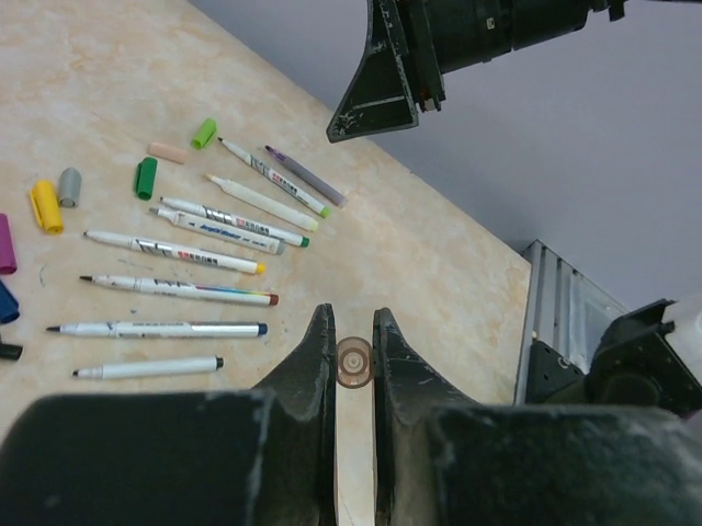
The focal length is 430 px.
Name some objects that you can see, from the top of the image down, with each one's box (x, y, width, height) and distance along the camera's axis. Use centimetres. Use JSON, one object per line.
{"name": "green marker cap", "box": [191, 118, 26, 32], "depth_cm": 42.0}
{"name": "white marker pen", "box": [218, 137, 111, 81], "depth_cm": 43.1}
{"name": "purple marker pen", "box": [265, 146, 82, 61], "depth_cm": 45.8}
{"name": "green marker cap", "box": [134, 157, 24, 44], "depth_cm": 34.9}
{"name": "gray marker cap", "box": [58, 168, 23, 40], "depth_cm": 31.3}
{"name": "white marker pen", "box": [205, 174, 113, 57], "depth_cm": 39.9}
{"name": "yellow marker cap", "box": [30, 180, 34, 55], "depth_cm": 29.4}
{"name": "white marker pen", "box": [160, 197, 149, 51], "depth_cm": 35.2}
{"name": "white marker pen", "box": [149, 208, 136, 47], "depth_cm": 35.0}
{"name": "magenta marker cap", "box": [0, 214, 18, 61], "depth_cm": 25.8}
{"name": "white marker pen", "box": [83, 230, 182, 44], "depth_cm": 31.8}
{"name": "blue marker cap", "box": [0, 281, 20, 43], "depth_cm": 24.4}
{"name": "white marker pen", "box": [46, 321, 222, 18], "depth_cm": 26.4}
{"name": "black marker cap", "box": [0, 343, 23, 19], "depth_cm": 23.1}
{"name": "white marker pen", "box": [72, 356, 152, 23], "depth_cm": 27.7}

